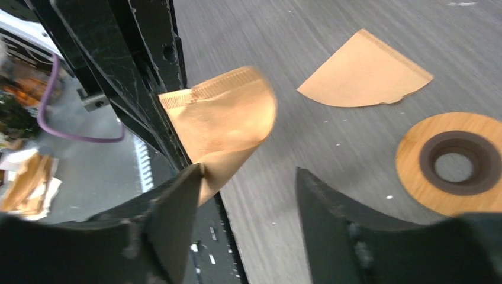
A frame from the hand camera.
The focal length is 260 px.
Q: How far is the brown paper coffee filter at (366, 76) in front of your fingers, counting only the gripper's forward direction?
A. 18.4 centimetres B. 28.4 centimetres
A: A
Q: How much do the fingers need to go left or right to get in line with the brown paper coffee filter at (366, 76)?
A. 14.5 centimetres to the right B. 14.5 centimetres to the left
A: A
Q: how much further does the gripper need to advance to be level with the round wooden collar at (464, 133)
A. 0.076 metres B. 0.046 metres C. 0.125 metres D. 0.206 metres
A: A
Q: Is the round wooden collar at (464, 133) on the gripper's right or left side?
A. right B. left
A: A
